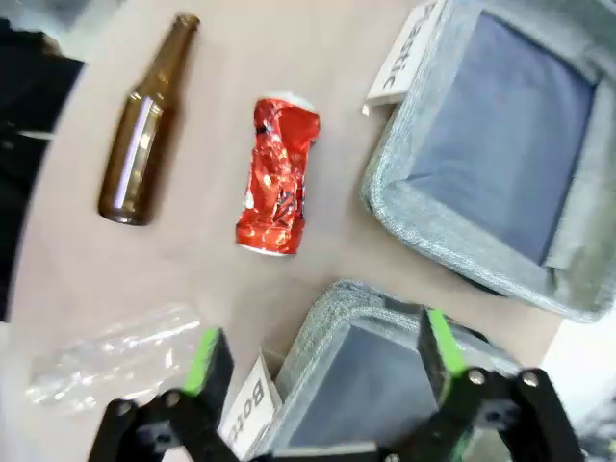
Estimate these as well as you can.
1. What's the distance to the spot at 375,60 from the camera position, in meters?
0.29 m
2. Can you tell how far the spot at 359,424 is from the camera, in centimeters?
32 cm
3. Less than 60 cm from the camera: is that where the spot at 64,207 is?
Yes
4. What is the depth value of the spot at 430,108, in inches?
11 in
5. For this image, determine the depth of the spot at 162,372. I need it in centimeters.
32 cm
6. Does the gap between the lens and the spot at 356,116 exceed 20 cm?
Yes
